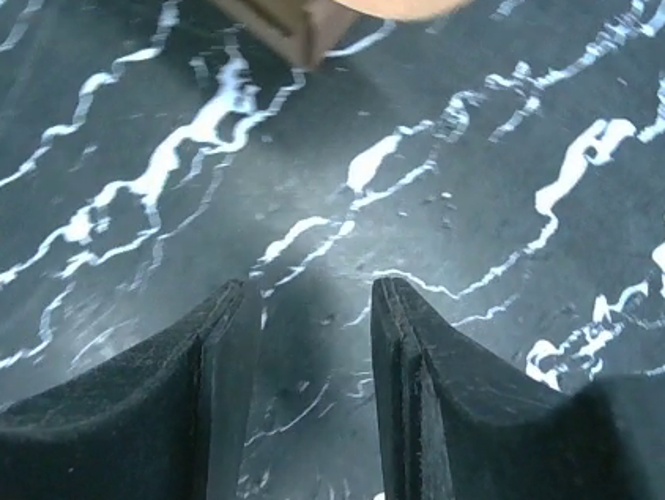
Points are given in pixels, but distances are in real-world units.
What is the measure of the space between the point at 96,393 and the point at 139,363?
1.3cm

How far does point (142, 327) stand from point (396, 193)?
0.105 m

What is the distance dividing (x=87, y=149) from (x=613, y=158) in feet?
0.659

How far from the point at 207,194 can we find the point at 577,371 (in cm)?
15.6

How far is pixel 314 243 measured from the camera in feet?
0.758

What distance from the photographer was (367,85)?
0.766 feet

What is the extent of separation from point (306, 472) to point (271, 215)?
0.310ft

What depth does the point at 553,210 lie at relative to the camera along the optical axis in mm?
238

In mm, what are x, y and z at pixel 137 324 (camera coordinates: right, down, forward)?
(-70, 26, 225)

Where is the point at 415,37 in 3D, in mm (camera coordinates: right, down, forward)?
(32, -82, 235)

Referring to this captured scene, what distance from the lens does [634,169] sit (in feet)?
0.791

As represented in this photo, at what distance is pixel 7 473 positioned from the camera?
0.047 m

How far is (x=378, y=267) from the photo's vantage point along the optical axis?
9.16 inches

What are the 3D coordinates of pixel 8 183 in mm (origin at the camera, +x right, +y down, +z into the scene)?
(-116, -24, 223)

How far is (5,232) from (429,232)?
15.4 centimetres

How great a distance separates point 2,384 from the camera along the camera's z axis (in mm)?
222

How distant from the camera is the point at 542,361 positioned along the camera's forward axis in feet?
0.776

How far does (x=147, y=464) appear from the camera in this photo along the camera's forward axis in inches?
3.03
